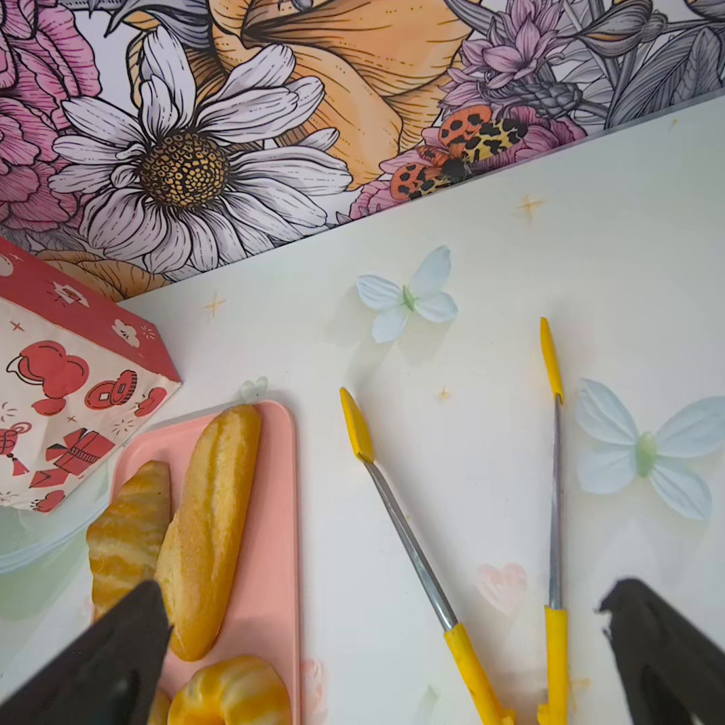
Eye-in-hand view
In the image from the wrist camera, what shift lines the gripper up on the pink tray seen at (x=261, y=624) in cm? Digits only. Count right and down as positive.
[-10.8, +28.4]
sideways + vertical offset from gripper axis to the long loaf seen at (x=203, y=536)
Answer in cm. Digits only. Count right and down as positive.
[-15.9, +22.6]
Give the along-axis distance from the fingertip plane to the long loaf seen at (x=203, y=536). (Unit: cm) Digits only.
21.1
